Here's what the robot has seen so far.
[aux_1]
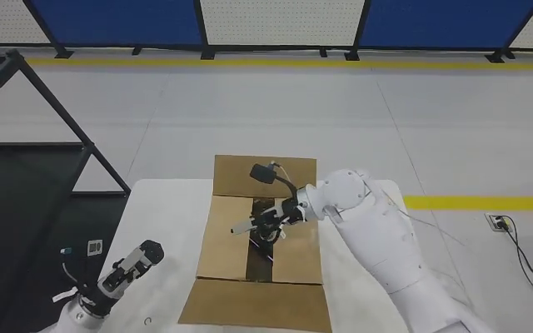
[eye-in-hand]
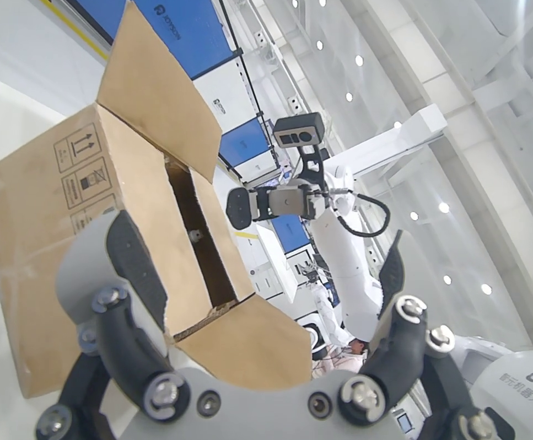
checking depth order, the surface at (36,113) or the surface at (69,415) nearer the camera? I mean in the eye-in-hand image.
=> The surface at (69,415)
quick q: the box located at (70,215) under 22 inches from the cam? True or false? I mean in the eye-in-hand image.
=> True
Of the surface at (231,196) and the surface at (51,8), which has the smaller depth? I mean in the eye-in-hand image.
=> The surface at (231,196)
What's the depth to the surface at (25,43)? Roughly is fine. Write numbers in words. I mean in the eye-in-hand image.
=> Fifty-one inches
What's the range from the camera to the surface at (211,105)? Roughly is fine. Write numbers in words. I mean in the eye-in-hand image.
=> One hundred thirty-seven inches
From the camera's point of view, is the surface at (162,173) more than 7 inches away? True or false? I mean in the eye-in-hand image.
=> True
